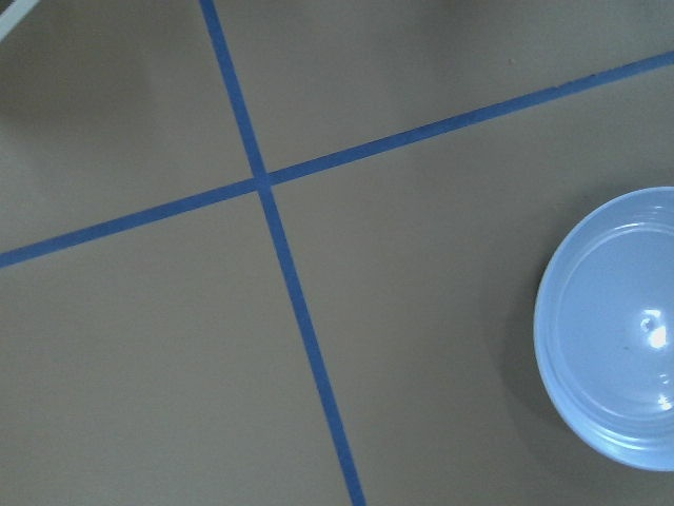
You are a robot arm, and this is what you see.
- distance camera to the spot at (x=75, y=278): 347 millimeters
- the spot at (x=92, y=251) distance to camera: 348 millimeters
- viewer distance to the spot at (x=180, y=62): 355 millimeters
- the spot at (x=95, y=250) → the spot at (x=180, y=62) length: 149 millimeters
- the spot at (x=326, y=279) distance from lens: 359 millimeters
